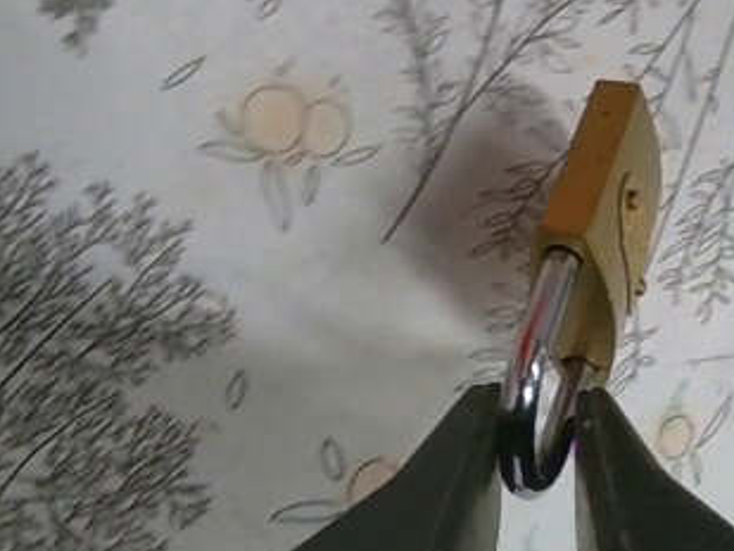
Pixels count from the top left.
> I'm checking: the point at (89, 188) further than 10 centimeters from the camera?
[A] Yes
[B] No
[A]
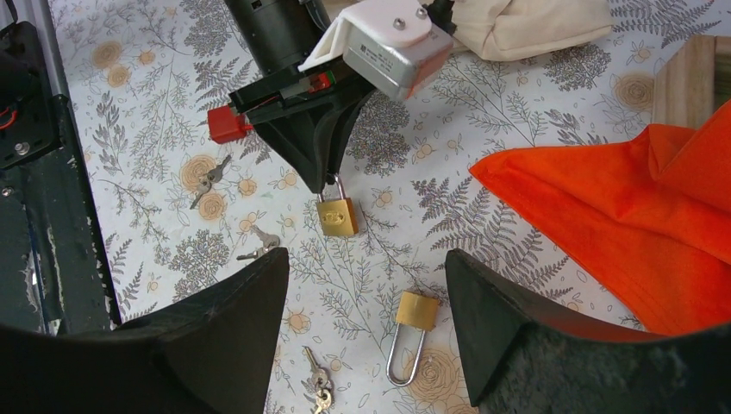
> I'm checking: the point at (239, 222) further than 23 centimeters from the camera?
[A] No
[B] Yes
[B]
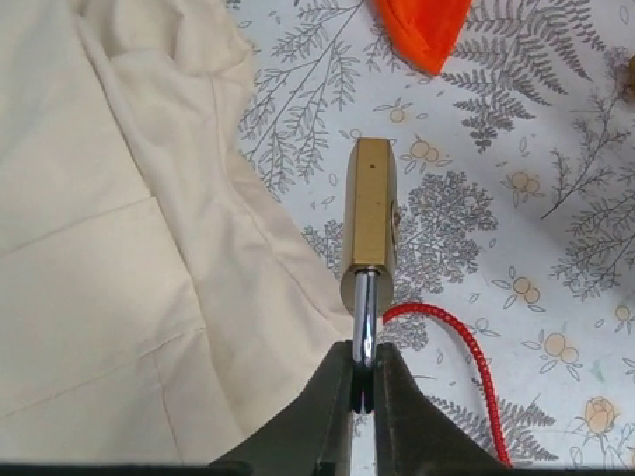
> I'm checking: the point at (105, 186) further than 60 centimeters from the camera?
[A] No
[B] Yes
[A]
